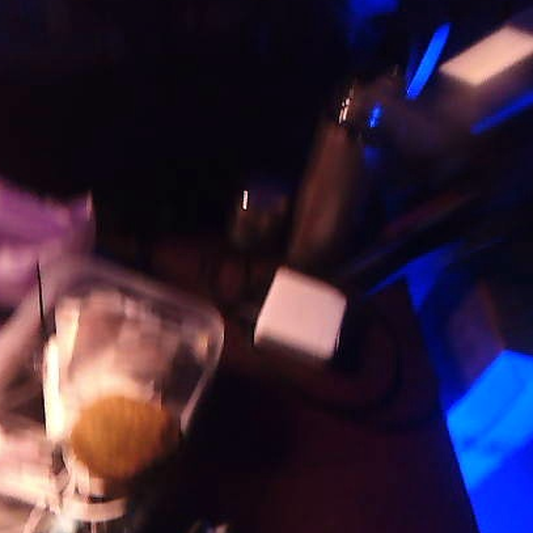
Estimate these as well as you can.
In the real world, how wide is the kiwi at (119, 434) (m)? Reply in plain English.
The width across the kiwi at (119, 434) works out to 0.059 metres.
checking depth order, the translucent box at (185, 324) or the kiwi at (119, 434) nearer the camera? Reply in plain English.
Between the translucent box at (185, 324) and the kiwi at (119, 434), the lens is nearest to the kiwi.
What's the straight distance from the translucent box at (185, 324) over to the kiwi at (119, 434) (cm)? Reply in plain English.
The real-world distance between the translucent box at (185, 324) and the kiwi at (119, 434) is approximately 11.1 centimetres.
